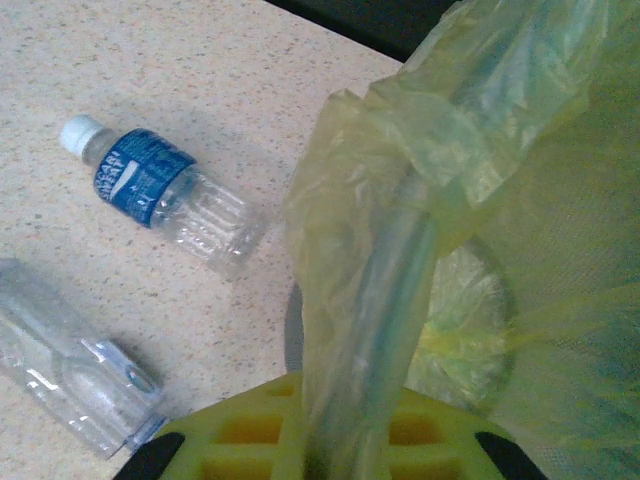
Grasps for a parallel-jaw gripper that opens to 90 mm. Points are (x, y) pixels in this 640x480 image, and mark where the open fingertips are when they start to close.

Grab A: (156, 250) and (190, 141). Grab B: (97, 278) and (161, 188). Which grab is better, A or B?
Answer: A

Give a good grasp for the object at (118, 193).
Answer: [[154, 249], [216, 162]]

